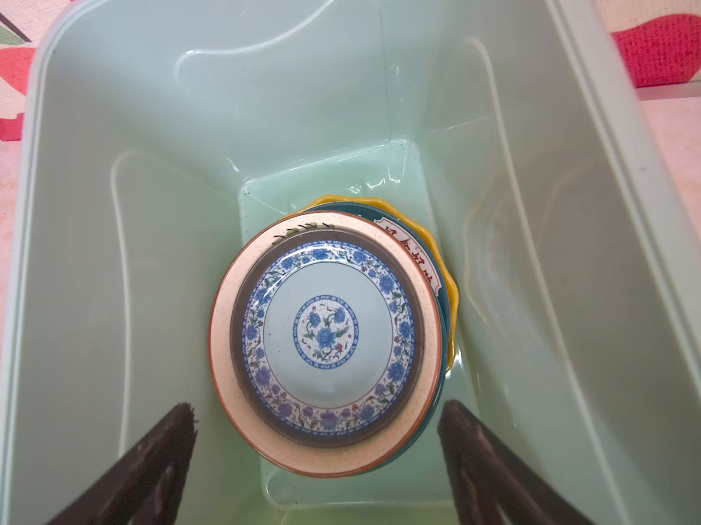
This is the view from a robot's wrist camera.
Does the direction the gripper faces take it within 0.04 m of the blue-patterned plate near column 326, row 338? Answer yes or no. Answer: no
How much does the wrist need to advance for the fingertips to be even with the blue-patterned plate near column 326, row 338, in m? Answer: approx. 0.124 m
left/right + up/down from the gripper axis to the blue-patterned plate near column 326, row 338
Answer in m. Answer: right: 0.011 m, down: 0.082 m
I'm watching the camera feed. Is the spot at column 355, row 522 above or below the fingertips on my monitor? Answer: below
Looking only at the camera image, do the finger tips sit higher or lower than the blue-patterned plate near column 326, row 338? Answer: lower
